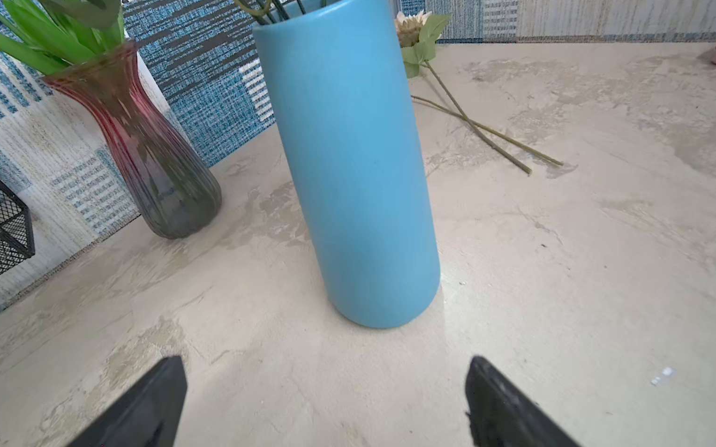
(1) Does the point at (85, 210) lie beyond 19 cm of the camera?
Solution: Yes
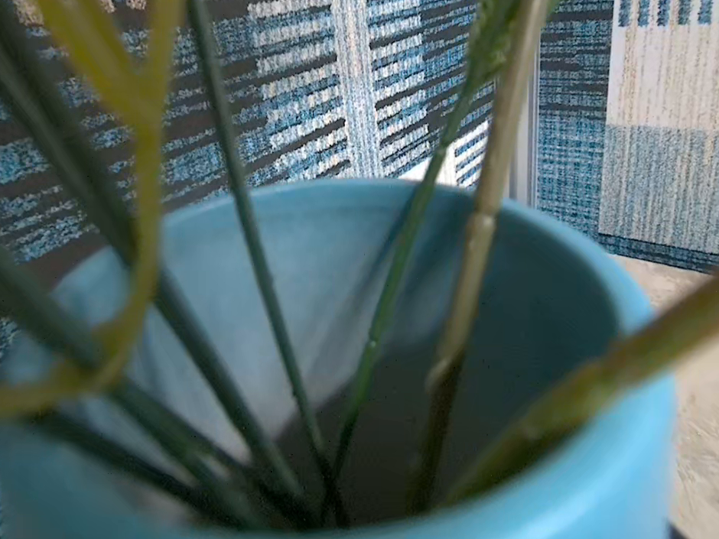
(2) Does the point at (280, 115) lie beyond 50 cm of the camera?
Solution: No
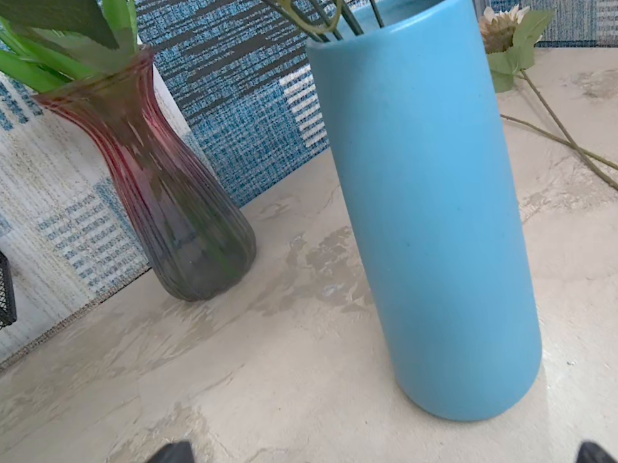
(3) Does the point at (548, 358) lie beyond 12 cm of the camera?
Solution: Yes
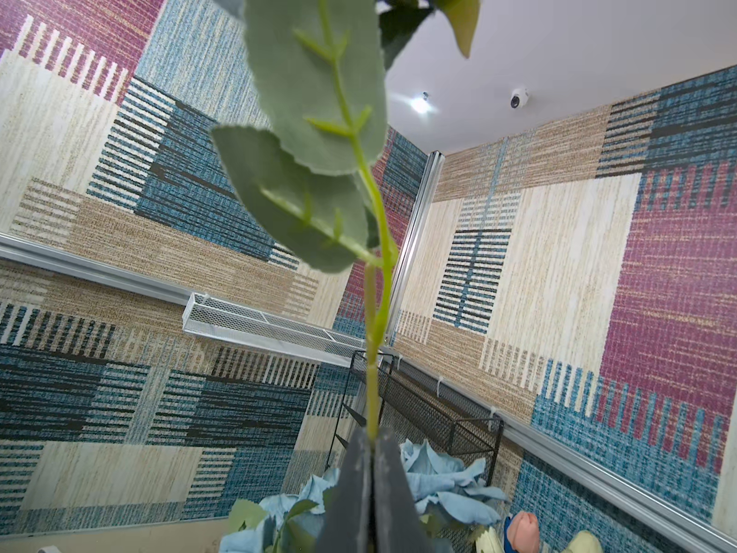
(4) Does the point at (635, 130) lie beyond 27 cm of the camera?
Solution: Yes
